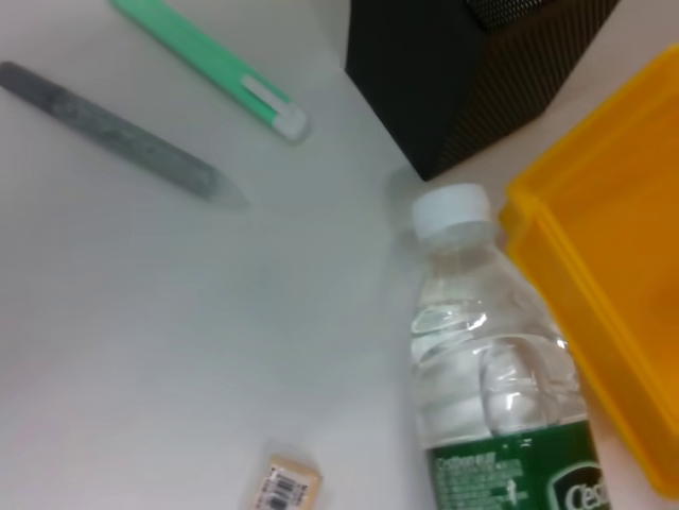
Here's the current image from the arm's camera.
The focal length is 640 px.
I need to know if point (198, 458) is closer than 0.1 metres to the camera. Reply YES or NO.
NO
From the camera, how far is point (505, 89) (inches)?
roughly 9.5 inches
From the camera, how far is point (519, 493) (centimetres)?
roughly 19.5 centimetres
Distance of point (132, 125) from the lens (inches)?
roughly 11.2 inches
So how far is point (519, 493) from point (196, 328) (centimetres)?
roughly 14.4 centimetres
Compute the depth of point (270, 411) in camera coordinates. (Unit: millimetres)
roughly 263 millimetres
